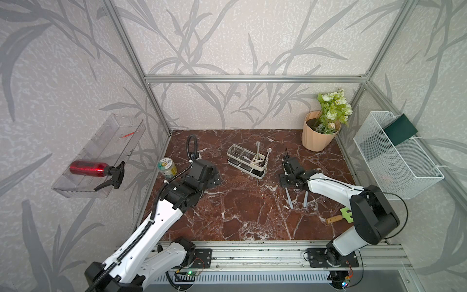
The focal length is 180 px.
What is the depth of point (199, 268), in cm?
72.3
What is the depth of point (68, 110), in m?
0.576
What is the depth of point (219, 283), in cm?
70.4
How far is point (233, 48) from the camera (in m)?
0.863
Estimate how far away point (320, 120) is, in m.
1.038
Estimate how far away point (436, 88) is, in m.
0.642
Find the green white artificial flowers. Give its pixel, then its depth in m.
(336, 112), 0.934 m
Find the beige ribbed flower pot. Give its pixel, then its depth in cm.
(313, 140), 102.5 cm
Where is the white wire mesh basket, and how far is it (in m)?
(402, 173), 0.628 m
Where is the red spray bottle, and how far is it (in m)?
(89, 168), 0.554 m
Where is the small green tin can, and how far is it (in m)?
(166, 166), 0.951 m
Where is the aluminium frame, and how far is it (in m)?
(371, 90), 0.948 m
